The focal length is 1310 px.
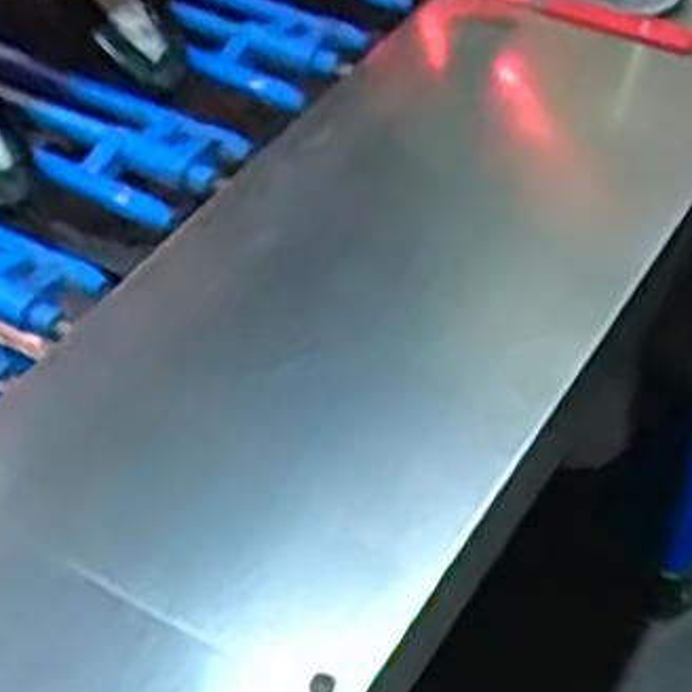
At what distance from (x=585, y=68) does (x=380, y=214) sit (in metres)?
0.24

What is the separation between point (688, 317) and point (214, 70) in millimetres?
577

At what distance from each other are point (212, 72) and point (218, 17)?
72 mm

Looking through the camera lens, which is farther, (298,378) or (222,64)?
(222,64)

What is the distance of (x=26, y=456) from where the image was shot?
24.18 inches

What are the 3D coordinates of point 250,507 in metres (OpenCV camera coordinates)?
(-0.047, 0.079, 0.646)

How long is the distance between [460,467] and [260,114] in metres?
0.34

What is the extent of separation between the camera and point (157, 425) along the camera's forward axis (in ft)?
2.09

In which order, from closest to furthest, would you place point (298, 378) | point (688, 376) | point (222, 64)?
point (298, 378) < point (222, 64) < point (688, 376)

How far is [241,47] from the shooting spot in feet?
3.23

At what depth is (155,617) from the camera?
1.817 ft

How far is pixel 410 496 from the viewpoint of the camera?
70.6 cm

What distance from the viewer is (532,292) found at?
2.975 ft

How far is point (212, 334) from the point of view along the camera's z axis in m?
0.68

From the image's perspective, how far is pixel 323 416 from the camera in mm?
708

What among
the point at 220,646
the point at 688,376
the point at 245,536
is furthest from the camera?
the point at 688,376

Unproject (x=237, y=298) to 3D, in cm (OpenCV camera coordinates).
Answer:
(-5.8, -2.6, 70.3)

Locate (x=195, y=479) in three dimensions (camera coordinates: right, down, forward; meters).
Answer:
(-0.072, 0.064, 0.630)

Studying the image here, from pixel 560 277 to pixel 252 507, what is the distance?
15.11 inches

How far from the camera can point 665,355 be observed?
1307 millimetres

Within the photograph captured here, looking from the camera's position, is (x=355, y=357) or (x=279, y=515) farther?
(x=355, y=357)

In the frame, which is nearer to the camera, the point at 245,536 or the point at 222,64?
the point at 245,536

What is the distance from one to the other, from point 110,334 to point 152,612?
6.25 inches
